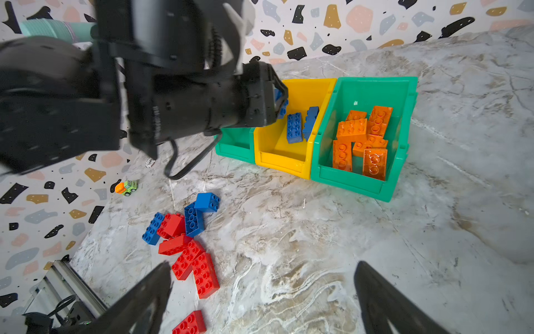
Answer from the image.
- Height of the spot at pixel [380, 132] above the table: 21mm.
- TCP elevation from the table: 233mm.
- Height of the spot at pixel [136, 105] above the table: 279mm.
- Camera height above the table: 333mm.
